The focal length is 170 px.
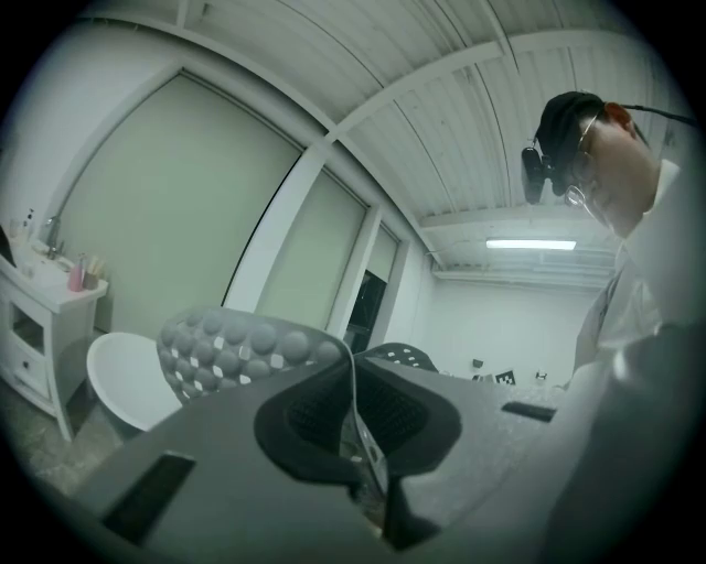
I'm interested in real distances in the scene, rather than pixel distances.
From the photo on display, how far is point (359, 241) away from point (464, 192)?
1.506m

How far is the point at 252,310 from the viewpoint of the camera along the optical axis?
1110mm

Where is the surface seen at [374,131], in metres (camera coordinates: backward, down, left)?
(-1.391, -1.554, -0.215)

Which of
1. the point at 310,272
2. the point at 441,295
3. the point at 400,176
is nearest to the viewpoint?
the point at 310,272

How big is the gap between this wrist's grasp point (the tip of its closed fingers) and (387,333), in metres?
2.359

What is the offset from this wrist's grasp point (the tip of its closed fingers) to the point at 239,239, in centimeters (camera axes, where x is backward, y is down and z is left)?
(-104.8, -37.8, 91.2)

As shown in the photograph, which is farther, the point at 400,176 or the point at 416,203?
the point at 416,203

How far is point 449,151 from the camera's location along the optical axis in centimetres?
132.8

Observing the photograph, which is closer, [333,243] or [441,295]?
[333,243]

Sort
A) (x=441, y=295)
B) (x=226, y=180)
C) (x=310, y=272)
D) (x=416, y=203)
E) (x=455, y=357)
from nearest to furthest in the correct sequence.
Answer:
1. (x=226, y=180)
2. (x=310, y=272)
3. (x=416, y=203)
4. (x=455, y=357)
5. (x=441, y=295)

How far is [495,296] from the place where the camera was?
2.744m

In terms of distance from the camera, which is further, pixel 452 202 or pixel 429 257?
pixel 429 257

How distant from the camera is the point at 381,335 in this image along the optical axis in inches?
91.79

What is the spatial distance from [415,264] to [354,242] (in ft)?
4.365

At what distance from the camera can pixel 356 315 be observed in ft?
7.924

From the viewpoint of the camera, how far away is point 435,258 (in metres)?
3.202

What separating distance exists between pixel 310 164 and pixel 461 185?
5.727 ft

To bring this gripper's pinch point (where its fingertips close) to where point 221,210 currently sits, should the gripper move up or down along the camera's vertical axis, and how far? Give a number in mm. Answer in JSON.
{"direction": "up", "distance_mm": 587}

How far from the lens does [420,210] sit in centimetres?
237.8

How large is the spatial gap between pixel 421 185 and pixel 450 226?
0.727 metres

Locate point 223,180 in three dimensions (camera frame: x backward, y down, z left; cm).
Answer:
(-100.1, -79.4, 103.0)

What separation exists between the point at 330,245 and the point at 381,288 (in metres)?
1.147

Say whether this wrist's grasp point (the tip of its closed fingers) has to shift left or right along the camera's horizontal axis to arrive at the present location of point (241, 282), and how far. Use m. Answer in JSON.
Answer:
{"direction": "left", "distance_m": 0.802}

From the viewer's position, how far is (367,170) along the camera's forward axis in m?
1.701

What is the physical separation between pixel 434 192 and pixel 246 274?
2.323m

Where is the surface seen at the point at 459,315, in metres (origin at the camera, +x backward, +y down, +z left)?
(-3.076, 0.732, -2.179)

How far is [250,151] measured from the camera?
1.108 metres
